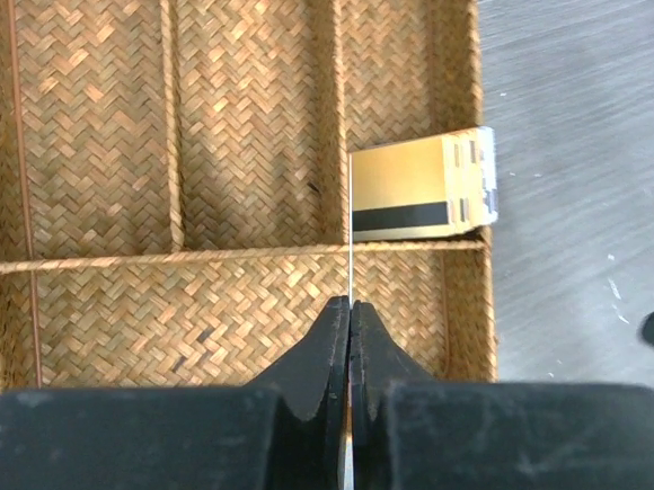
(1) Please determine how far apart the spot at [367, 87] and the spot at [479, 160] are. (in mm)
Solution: ~100 mm.
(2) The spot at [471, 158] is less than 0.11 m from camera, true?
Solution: No.
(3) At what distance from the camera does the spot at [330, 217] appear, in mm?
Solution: ~286 mm.
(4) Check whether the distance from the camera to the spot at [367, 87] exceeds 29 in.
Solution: No.
